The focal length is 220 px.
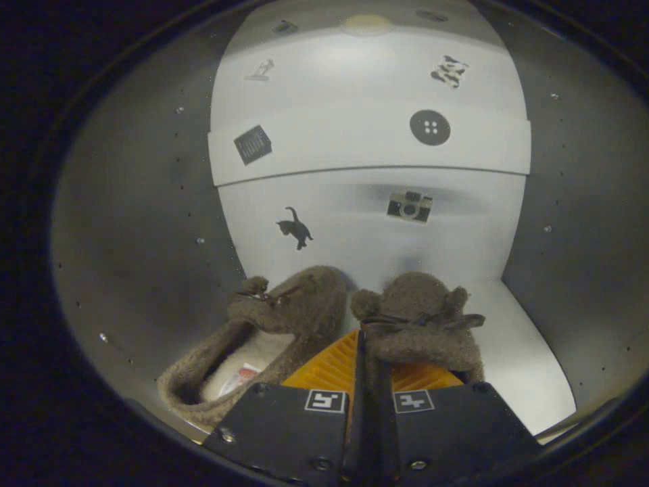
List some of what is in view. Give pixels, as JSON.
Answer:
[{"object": "home-style shoe cabinet", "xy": [132, 223]}]

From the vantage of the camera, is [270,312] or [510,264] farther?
[510,264]

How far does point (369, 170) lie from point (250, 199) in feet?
0.417

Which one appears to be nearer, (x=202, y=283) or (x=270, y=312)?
(x=270, y=312)

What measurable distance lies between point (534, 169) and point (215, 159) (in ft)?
1.109

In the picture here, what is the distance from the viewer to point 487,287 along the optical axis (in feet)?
0.717

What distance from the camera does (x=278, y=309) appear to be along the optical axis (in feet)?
0.461

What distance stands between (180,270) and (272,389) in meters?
0.159

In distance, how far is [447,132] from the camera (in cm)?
15.7

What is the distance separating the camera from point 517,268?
18.5 cm

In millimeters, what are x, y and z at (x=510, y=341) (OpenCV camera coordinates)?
(178, 112, 140)

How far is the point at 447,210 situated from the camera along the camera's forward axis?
19.6 cm

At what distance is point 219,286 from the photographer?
225mm

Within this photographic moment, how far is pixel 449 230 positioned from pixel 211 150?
0.277 meters

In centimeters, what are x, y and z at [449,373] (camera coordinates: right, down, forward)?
(5.4, 6.9, 7.3)

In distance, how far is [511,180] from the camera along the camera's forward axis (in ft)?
0.528

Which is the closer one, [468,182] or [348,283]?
[468,182]

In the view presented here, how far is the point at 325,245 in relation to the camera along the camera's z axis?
0.783ft
